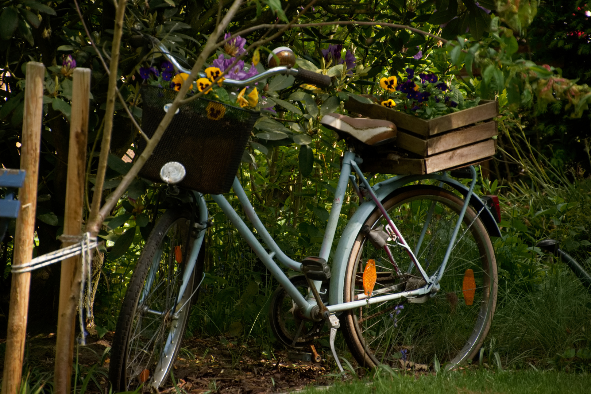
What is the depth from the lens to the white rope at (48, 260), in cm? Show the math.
Opposite edges: (84, 233), (84, 344)
Real size across the line of sight ≈ 33.9 cm
Apparent size = 344 − 233 = 111 px
Focal length ≈ 2140 px
Depth = focal length × real size / apparent size = 2140 × 33.9 / 111 = 653.6 cm
